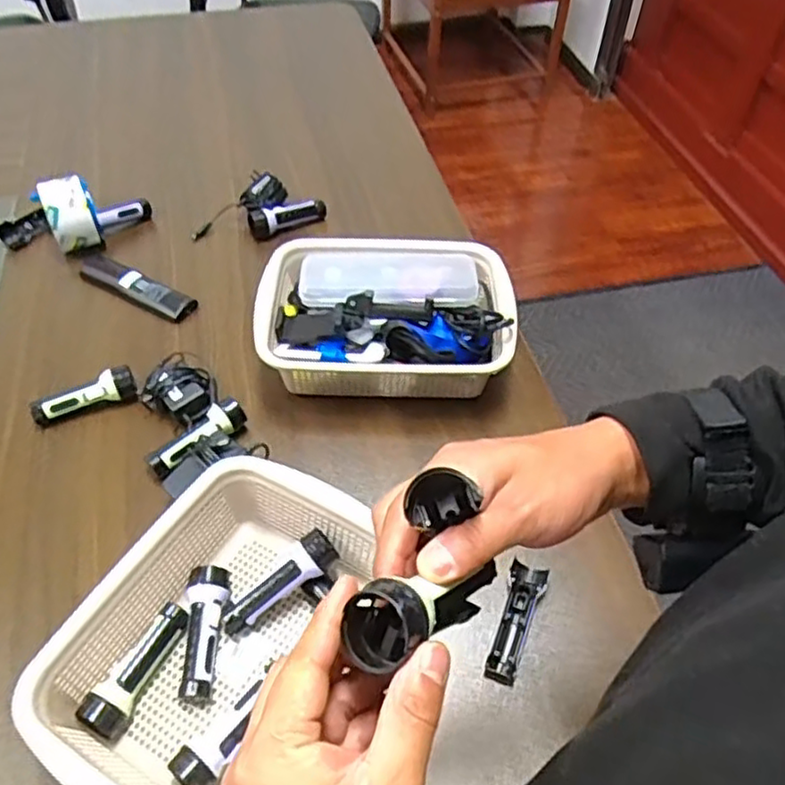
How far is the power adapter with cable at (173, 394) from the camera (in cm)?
72.3
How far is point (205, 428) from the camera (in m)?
0.670
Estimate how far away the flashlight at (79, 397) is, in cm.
72.4
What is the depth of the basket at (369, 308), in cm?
76.8
